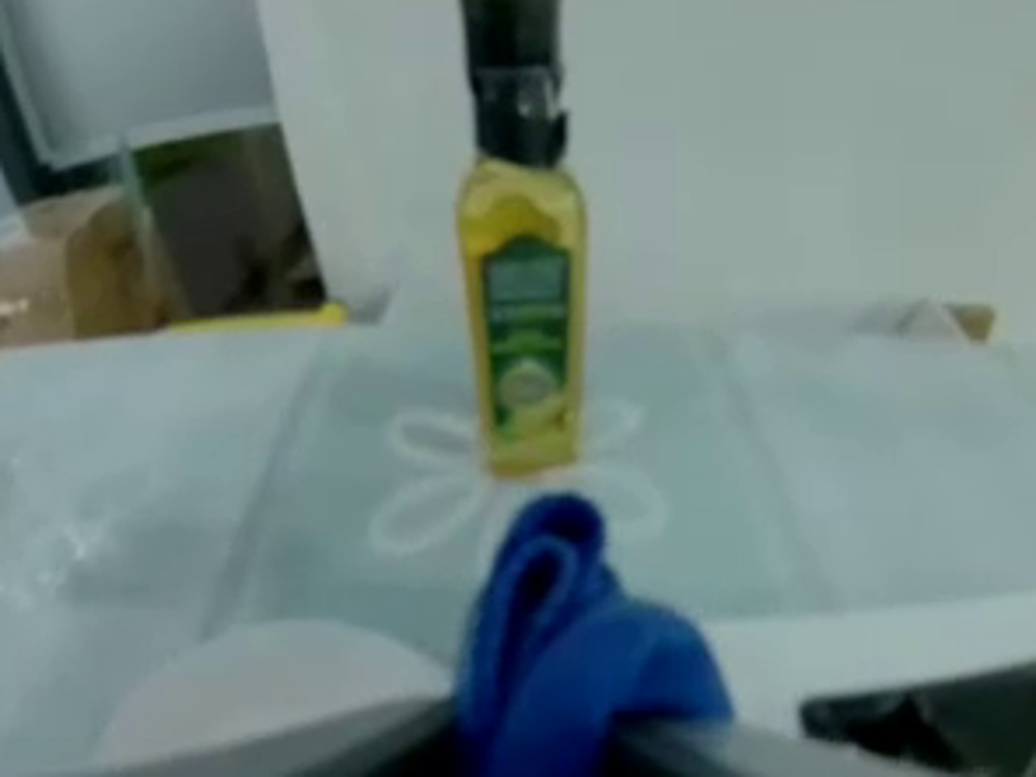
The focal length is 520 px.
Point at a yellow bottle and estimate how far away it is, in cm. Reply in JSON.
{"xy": [519, 211], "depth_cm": 17.7}
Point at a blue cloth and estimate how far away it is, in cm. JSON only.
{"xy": [565, 656], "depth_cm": 9.4}
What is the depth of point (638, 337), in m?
0.352
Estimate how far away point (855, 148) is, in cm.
71.4
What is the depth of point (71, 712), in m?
0.175
